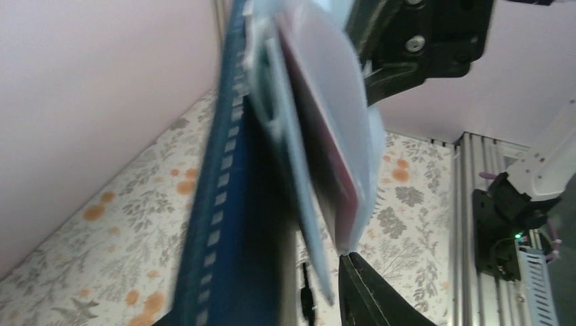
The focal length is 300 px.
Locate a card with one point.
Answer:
(319, 130)

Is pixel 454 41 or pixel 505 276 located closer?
pixel 454 41

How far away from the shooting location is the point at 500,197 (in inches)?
20.00

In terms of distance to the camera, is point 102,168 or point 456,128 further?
point 456,128

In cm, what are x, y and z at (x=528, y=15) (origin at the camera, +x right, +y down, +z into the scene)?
(48.0, -29.5, 58.4)

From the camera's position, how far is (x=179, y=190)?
2.064ft

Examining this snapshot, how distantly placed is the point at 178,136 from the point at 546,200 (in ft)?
2.473

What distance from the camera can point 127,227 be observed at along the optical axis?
56.4cm

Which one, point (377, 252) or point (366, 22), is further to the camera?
point (377, 252)

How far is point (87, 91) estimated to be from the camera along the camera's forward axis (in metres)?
0.529

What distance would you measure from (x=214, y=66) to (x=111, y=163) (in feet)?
1.384

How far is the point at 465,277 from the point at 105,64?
2.507 feet

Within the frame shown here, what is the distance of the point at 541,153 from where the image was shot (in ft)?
1.410

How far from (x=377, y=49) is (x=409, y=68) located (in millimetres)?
18

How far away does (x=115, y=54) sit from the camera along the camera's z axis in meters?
0.558

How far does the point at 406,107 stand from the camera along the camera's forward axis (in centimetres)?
81.0

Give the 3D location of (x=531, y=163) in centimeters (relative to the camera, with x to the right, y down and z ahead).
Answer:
(37.3, 0.2, 44.7)

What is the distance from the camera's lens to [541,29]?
592 mm
